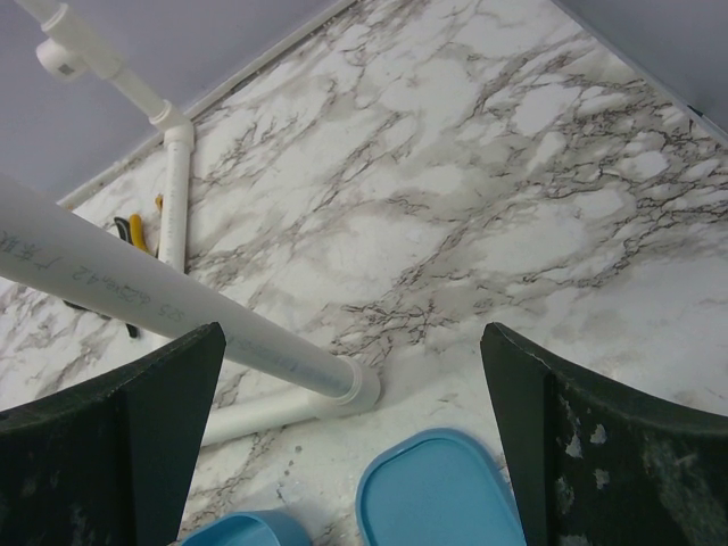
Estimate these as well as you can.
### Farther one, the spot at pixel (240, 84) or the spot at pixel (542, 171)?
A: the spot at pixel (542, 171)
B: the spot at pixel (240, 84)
B

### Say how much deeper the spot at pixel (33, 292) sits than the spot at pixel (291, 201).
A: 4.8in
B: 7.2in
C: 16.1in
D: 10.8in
A

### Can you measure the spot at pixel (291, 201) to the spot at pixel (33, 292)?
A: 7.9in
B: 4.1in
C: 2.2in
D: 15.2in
D

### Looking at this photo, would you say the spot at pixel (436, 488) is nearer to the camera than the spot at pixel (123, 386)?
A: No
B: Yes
A

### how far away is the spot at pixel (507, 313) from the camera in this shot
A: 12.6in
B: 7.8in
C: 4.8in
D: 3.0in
A

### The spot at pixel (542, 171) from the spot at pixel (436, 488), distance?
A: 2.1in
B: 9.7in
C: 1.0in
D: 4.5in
B

